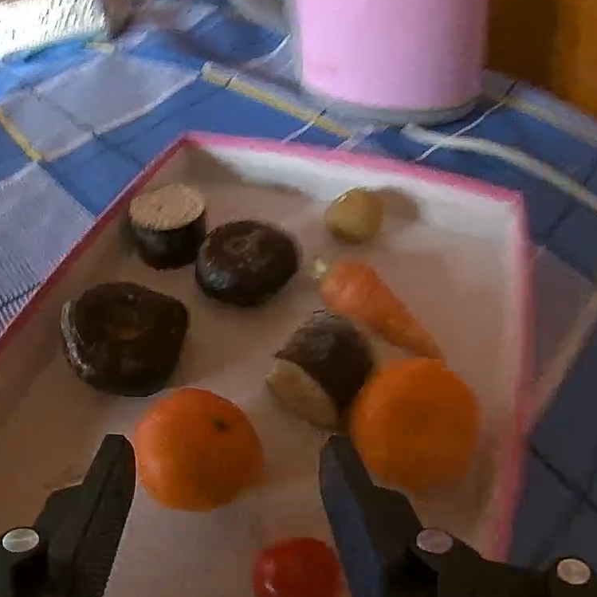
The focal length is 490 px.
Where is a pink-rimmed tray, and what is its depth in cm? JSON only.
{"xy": [522, 318], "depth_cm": 16.1}
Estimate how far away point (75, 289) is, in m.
0.22
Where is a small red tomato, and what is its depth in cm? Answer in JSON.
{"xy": [295, 577], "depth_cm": 12.1}
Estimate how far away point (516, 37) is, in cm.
33.7
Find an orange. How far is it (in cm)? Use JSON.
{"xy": [198, 457], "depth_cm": 14.0}
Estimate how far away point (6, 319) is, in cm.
23.2
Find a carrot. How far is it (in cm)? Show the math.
Location: (377, 306)
Edge pixels: (324, 271), (433, 337)
Size in the image = √((433 - 324)² + (337 - 271)²) = 127 px
Real size ≈ 5.3 cm
Depth = focal length · real size / size in the image = 490 · 5.3 / 127 = 20.4 cm
